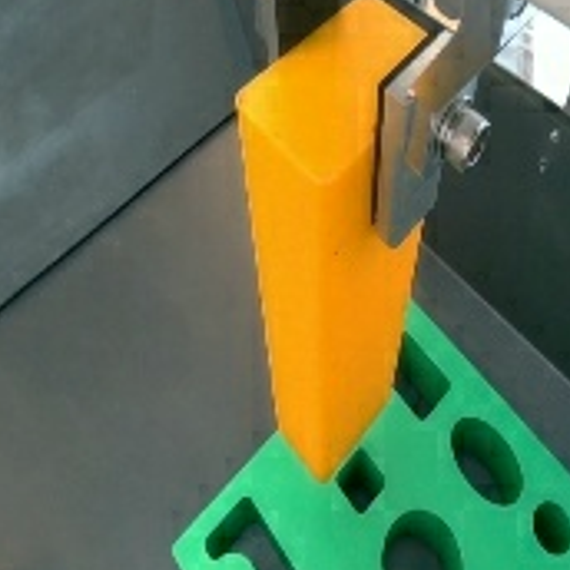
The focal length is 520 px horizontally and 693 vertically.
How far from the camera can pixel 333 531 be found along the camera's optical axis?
0.352 m

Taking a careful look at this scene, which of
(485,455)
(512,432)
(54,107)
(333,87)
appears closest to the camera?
(333,87)

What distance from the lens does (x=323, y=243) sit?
125 millimetres

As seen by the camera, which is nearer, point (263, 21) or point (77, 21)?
point (263, 21)

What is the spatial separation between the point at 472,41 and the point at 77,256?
49.5cm

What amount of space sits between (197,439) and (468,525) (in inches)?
8.71

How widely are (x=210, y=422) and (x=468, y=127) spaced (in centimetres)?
37.2

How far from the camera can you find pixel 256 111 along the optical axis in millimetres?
122

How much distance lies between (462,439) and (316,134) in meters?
0.330

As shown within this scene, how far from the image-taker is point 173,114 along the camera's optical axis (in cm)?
57.0

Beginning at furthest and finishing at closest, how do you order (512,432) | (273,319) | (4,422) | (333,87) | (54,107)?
1. (54,107)
2. (4,422)
3. (512,432)
4. (273,319)
5. (333,87)

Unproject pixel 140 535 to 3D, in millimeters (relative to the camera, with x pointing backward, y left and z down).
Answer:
(-411, 111, 145)

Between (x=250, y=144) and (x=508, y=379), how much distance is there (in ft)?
1.261

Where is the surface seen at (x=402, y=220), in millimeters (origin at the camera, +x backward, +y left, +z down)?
(-128, -30, -12)

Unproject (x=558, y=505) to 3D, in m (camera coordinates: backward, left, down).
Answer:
(-0.346, -0.190, 0.115)

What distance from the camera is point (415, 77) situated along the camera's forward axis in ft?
0.351

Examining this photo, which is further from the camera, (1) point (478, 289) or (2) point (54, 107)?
(2) point (54, 107)

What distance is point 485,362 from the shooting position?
0.448m

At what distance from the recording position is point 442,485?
35.8 centimetres

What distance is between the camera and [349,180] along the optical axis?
11.6 cm

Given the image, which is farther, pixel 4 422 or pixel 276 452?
pixel 4 422

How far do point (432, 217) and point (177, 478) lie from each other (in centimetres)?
29.0

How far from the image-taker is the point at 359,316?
0.543ft
